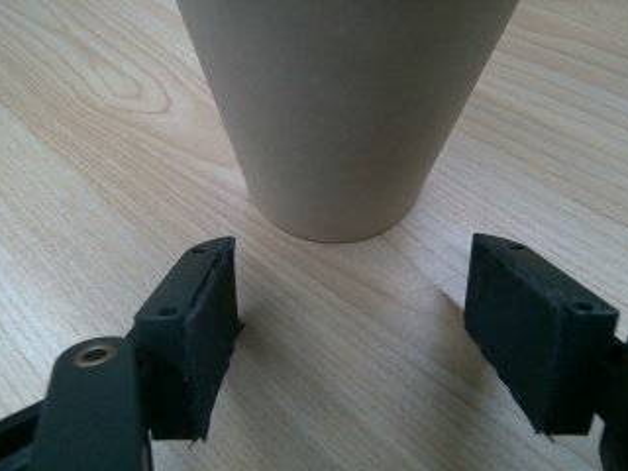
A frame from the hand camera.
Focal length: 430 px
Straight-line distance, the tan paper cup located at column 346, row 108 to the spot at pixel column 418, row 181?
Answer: approximately 43 mm
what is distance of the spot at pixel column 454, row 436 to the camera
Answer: approximately 93 mm
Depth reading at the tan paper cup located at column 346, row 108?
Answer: approximately 71 mm
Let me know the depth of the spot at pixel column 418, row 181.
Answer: approximately 108 mm
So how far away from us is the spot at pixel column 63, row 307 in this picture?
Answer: approximately 110 mm
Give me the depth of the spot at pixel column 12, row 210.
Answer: approximately 126 mm
